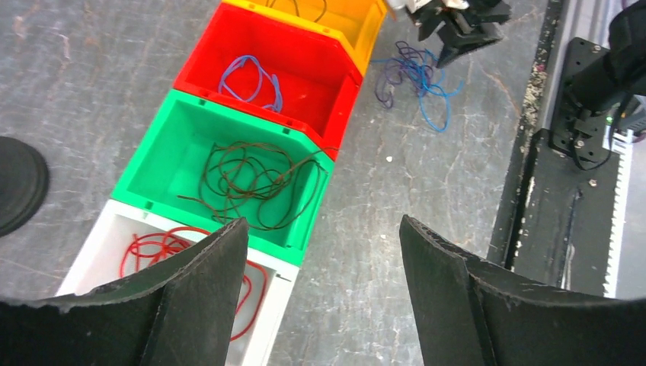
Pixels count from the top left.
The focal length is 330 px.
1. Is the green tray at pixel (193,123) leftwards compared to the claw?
Yes
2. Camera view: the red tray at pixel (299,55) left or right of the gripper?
Left
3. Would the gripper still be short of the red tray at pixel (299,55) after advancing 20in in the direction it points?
No
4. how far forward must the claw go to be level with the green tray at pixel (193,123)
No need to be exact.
21cm
